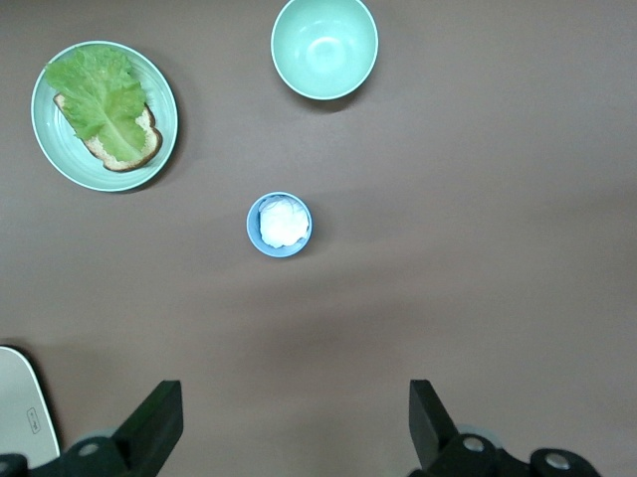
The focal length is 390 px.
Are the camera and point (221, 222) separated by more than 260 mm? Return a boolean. True
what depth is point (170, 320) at 58.8 cm.
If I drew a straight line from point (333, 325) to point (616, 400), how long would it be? 46.5 cm.
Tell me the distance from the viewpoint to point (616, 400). 60.5 cm.
